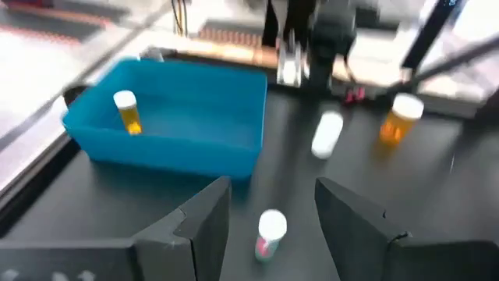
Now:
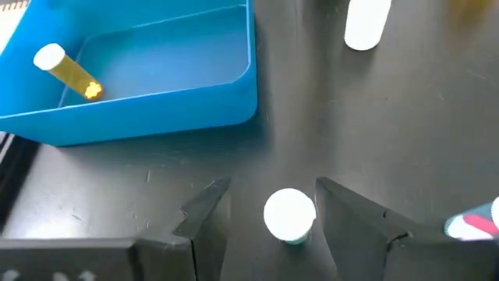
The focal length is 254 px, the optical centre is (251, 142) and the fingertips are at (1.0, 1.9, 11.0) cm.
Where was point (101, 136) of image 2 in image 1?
[138, 159]
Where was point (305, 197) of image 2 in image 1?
[283, 217]
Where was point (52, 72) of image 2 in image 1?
[121, 107]
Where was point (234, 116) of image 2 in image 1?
[237, 171]
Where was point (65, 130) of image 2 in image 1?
[111, 148]
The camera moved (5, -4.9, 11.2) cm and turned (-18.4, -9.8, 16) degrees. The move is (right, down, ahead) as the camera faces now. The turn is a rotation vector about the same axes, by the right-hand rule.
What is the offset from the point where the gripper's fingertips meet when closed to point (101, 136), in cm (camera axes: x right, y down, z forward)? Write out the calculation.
In image 1: (138, 159)
Lens distortion: small
With the camera's turn undone = (138, 159) rotated by (18.4, 9.8, -16) degrees = (183, 102)
Disparity in x = 183 - 101 = 82 px
Pixels from centre = 183 - 251 = -68 px
Depth = (focal length × move right - pixels from centre × move ahead) / disparity = (254 × 5 - (-68) × 11.2) / 82 = (1270 - (-761.6)) / 82 = 2031.6 / 82 = 24.8 cm
Right of the camera ≈ -14.8 cm
Down from the camera ≈ -0.7 cm
From the fingertips = (right, down, depth) - fingertips = (-14.8, -0.7, 24.8) - (1.0, 1.9, 11.0) = (-15.8, -2.6, 13.8) cm
Between the fingers? no
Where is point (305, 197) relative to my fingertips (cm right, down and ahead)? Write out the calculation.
In image 1: (283, 217)
Lens distortion: small
With the camera's turn undone = (283, 217) rotated by (18.4, 9.8, -16) degrees = (335, 118)
Disparity in y = 118 - 197 = -79 px
Pixels from centre = 118 - 142 = -24 px
Depth = (focal length × move down - pixels from centre × move ahead) / disparity = (254 × (-4.9) - (-24) × 11.2) / (-79) = (-1244.6 - (-268.8)) / (-79) = -975.8 / (-79) = 12.4 cm
Right of the camera = (x - centre x) × depth / focal length = (305 - 251) × 12.4 / 254 = 2.6 cm
Down from the camera = (y - centre y) × depth / focal length = (197 - 142) × 12.4 / 254 = 2.7 cm
From the fingertips = (right, down, depth) - fingertips = (2.6, 2.7, 12.4) - (1.0, 1.9, 11.0) = (1.6, 0.8, 1.4) cm
Between the fingers? maybe
